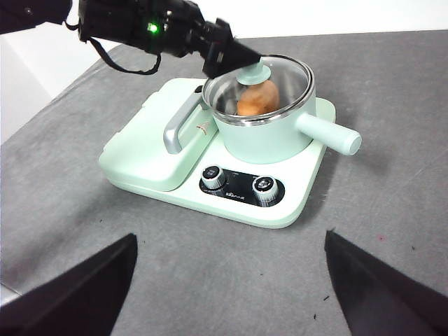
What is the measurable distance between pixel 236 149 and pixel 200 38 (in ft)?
0.543

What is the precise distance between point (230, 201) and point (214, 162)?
86 mm

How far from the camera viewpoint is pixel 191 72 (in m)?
0.839

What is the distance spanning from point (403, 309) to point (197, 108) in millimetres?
480

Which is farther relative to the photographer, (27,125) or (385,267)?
(27,125)

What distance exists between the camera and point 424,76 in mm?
588

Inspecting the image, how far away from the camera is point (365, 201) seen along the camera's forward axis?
1.483ft

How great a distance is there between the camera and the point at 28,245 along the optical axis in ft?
1.876

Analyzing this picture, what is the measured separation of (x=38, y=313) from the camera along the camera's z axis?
0.234ft

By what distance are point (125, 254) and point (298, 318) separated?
1.066ft

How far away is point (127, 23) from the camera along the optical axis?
34.8 centimetres

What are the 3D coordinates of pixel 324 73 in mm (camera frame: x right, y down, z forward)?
(202, -199, 675)

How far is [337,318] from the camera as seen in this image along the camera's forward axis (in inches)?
14.29

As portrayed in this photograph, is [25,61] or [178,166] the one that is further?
[25,61]

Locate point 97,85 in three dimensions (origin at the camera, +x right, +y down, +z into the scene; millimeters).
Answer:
(-388, -242, 934)

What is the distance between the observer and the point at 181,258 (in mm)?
470

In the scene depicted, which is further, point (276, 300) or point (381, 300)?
point (276, 300)
